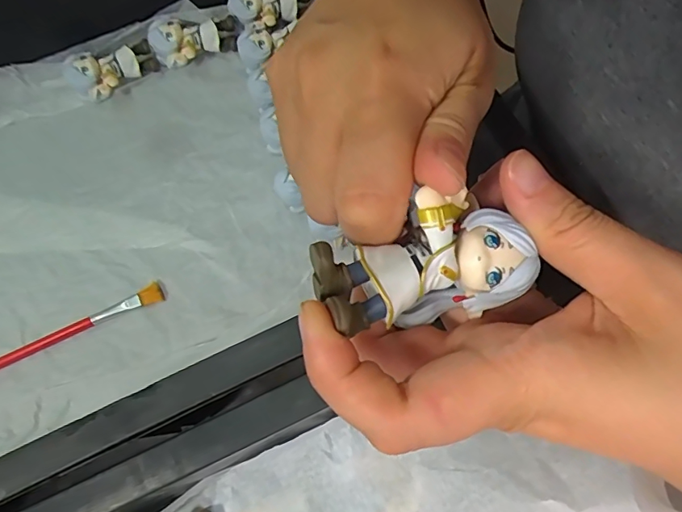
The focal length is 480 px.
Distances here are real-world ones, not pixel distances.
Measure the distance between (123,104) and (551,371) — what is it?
35.3cm

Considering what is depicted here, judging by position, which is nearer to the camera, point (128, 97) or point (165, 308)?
point (165, 308)

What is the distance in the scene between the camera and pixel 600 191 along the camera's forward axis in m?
0.224

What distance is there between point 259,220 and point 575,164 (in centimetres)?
19.2

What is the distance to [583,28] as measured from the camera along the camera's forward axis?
0.683 feet

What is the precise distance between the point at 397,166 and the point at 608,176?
0.144 meters

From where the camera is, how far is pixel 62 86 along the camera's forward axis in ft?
1.145

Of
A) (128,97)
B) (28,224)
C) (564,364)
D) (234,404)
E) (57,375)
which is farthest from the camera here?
(128,97)

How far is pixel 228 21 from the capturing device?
35.1cm

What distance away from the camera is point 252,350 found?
206mm

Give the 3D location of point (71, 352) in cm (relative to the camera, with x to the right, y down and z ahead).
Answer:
(-16.6, 5.9, 29.2)

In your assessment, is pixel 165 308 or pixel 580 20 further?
pixel 165 308

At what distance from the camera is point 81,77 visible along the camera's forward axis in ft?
1.095

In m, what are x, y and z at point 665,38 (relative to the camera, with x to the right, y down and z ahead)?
(0.128, -0.086, 0.188)

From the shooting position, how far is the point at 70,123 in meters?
0.349

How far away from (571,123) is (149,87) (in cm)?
29.3

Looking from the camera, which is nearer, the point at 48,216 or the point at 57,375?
the point at 57,375

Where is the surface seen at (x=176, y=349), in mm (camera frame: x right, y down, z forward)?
(-101, 57, 291)

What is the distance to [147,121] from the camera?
0.350m

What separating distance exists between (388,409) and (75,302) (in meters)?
0.261

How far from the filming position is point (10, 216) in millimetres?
323

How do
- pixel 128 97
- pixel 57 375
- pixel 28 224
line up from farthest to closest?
1. pixel 128 97
2. pixel 28 224
3. pixel 57 375

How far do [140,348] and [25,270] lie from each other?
0.096 metres
